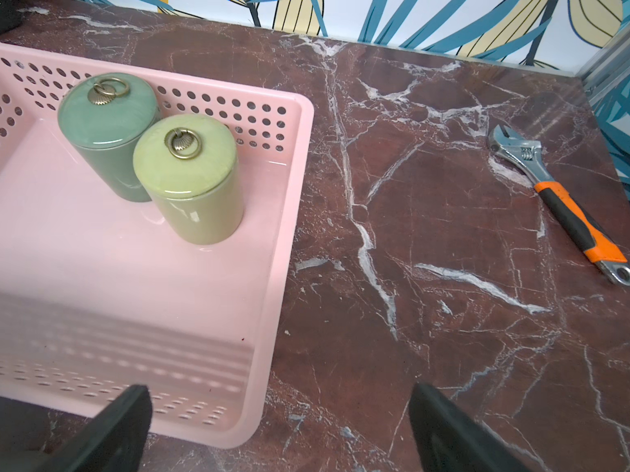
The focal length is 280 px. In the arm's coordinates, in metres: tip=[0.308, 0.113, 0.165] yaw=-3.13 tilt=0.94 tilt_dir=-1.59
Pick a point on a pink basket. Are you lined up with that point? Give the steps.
Pink basket: at (299, 178)
Where the gripper would land if it went straight down: (271, 396)
Gap right in the picture ≈ 0.017 m
Gap up in the picture ≈ 0.141 m
Picture right, in the arm's axes = (cos(yaw), sin(yaw)) = (cos(-3.13), sin(-3.13)) = (-1.000, -0.012)
Picture up, in the arm's axes = (-sin(yaw), cos(yaw)) = (0.012, -1.000)
Move = gap right × picture right + gap up × picture up = 0.017 × (-1.000, -0.012) + 0.141 × (0.012, -1.000) = (-0.015, -0.141) m
New position = tip + move = (0.308, 0.113) + (-0.015, -0.141) = (0.293, -0.028) m
Distance to move = √((-0.015)² + (-0.141)²) = 0.142 m
Lined up (within 0.02 m)? 0.142 ≥ 0.02, so no
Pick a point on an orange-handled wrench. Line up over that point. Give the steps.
Orange-handled wrench: at (560, 199)
Where the gripper would land if it went straight down: (271, 396)
Gap right in the picture ≈ 0.314 m
Gap up in the picture ≈ 0.182 m
Picture right, in the arm's axes = (cos(yaw), sin(yaw)) = (cos(-3.13), sin(-3.13)) = (-1.000, -0.012)
Picture up, in the arm's axes = (-sin(yaw), cos(yaw)) = (0.012, -1.000)
Move = gap right × picture right + gap up × picture up = 0.314 × (-1.000, -0.012) + 0.182 × (0.012, -1.000) = (-0.312, -0.186) m
New position = tip + move = (0.308, 0.113) + (-0.312, -0.186) = (-0.004, -0.073) m
Distance to move = √((-0.312)² + (-0.186)²) = 0.363 m
Lined up before the move (within 0.02 m)? 0.363 ≥ 0.02, so no
